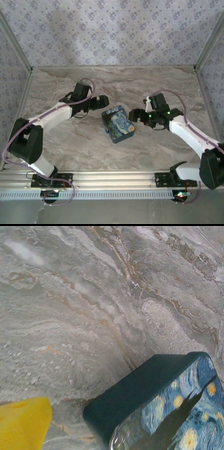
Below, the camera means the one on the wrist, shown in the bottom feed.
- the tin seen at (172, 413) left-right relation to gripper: right
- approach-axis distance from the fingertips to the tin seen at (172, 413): 0.05 m
